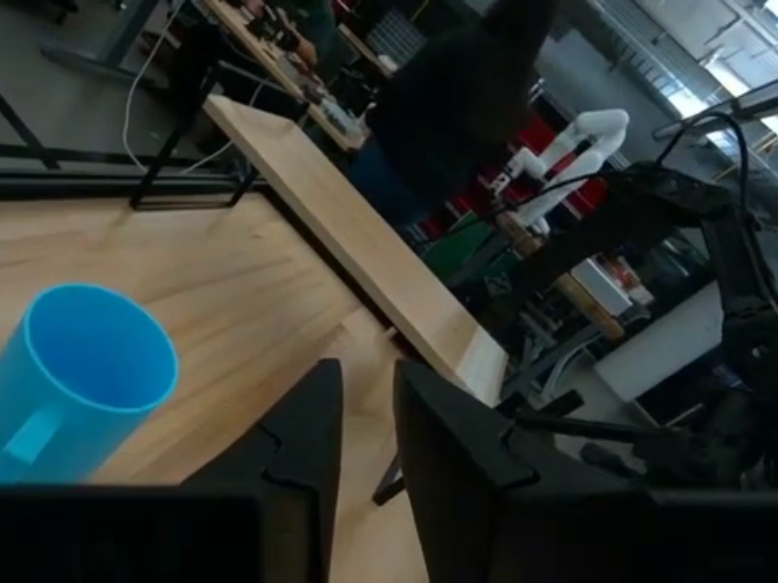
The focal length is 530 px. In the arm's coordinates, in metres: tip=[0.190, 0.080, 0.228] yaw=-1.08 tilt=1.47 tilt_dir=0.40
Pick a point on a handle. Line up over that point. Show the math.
Handle: at (7, 468)
Spot straight below the gripper: below the image
Offset right in the image: about -0.045 m
Offset up in the image: about 0.077 m
Image right, in the arm's axes = (cos(yaw), sin(yaw)) = (cos(-1.08), sin(-1.08)) = (0.471, -0.882)
Image up, in the arm's axes = (-sin(yaw), cos(yaw)) = (0.882, 0.471)
Move = offset right * image right + offset up * image up = -0.045 * (0.471, -0.882) + 0.077 * (0.882, 0.471) = (0.047, 0.076) m
New position = tip + move = (0.190, 0.080) + (0.047, 0.076) = (0.237, 0.156) m
Length of the move = sqrt(0.047^2 + 0.076^2) = 0.089 m
Lined up already (within 0.02 m)? 0.089 >= 0.02, so no
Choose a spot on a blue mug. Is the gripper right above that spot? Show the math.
Blue mug: at (83, 373)
Spot straight below the gripper: below the image
Offset right in the image: about -0.040 m
Offset up in the image: about 0.176 m
Image right, in the arm's axes = (cos(yaw), sin(yaw)) = (cos(-1.08), sin(-1.08)) = (0.471, -0.882)
Image up, in the arm's axes = (-sin(yaw), cos(yaw)) = (0.882, 0.471)
Move = offset right * image right + offset up * image up = -0.040 * (0.471, -0.882) + 0.176 * (0.882, 0.471) = (0.136, 0.118) m
New position = tip + move = (0.190, 0.080) + (0.136, 0.118) = (0.326, 0.198) m
Length of the move = sqrt(0.136^2 + 0.118^2) = 0.180 m
Lined up (within 0.02 m)? 0.180 >= 0.02, so no
